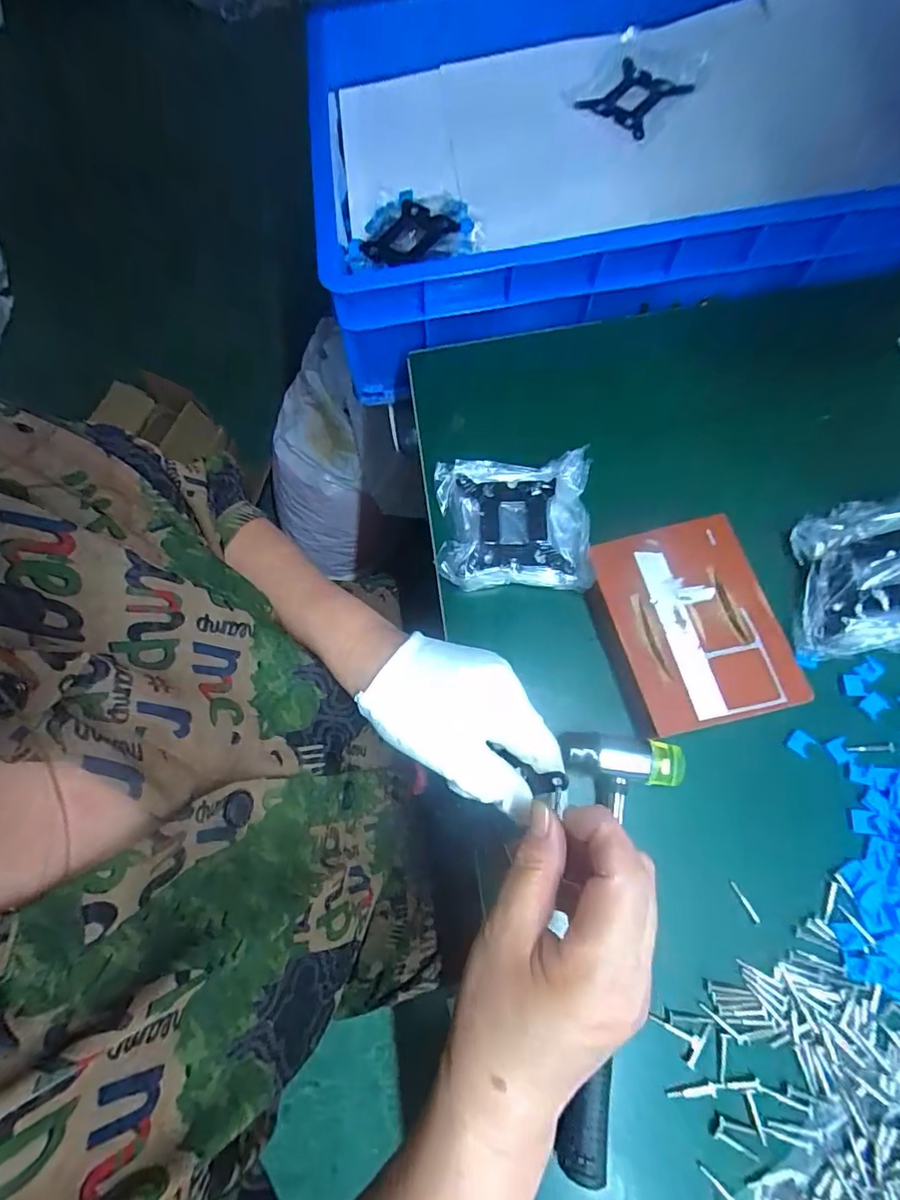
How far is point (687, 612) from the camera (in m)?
0.337
